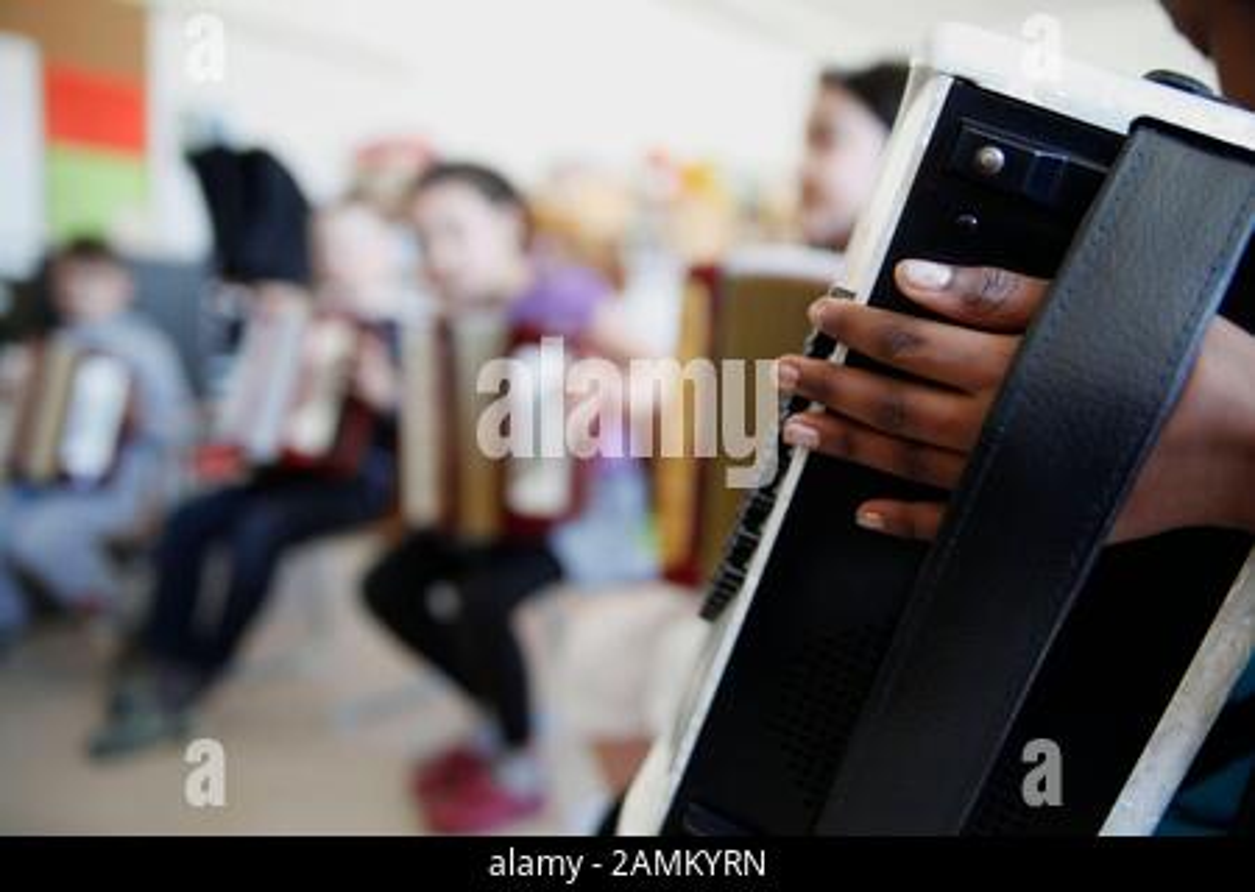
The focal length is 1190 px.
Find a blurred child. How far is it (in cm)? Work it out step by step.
Pixel: (500, 572)
Endpoints: (489, 829), (517, 193)
Size in pixels = √((517 - 489)² + (829 - 193)²) = 637 px
Actual size ≈ 106.2 cm
Depth = focal length × actual size / size in pixels = 1190 × 106.2 / 637 = 198.4 cm
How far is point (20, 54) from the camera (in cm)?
239.7
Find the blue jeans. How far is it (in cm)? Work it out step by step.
Pixel: (246, 553)
Endpoints: (143, 642), (363, 480)
Size in pixels = √((363 - 143)² + (642 - 480)²) = 273 px
Actual size ≈ 51.9 cm
Depth = focal length × actual size / size in pixels = 1190 × 51.9 / 273 = 226.2 cm
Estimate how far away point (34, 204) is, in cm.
261.8
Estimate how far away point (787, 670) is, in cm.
90.8
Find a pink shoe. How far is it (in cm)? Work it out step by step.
Pixel: (478, 806)
Endpoints: (428, 812), (542, 798)
Size in pixels = √((542 - 428)² + (812 - 798)²) = 115 px
Actual size ≈ 18.6 cm
Depth = focal length × actual size / size in pixels = 1190 × 18.6 / 115 = 192.5 cm
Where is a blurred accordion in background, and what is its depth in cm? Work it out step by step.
Pixel: (726, 333)
Endpoints: (670, 578), (771, 249)
Size in pixels = √((771 - 670)² + (578 - 249)²) = 344 px
Actual size ≈ 43.8 cm
Depth = focal length × actual size / size in pixels = 1190 × 43.8 / 344 = 151.5 cm
